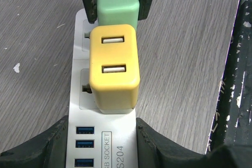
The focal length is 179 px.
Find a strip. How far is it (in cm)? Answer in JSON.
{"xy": [103, 165], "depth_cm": 11.7}
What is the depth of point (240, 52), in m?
0.185
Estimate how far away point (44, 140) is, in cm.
9.2
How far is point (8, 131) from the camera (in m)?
0.153
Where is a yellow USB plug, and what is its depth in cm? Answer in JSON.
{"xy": [113, 70], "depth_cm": 9.1}
